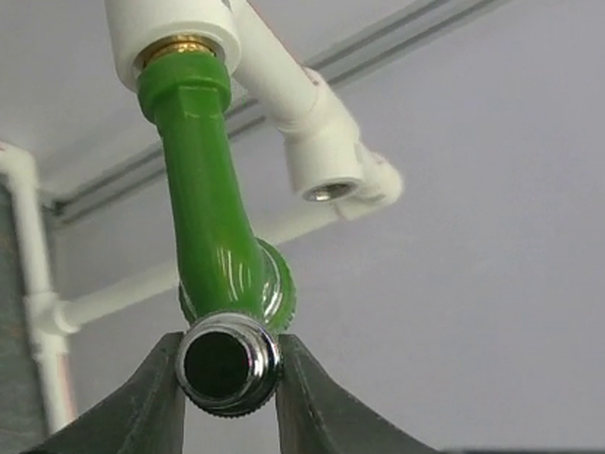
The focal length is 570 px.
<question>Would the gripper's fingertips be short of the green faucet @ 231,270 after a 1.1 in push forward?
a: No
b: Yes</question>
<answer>a</answer>
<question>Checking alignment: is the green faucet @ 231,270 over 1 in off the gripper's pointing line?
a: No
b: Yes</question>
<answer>a</answer>
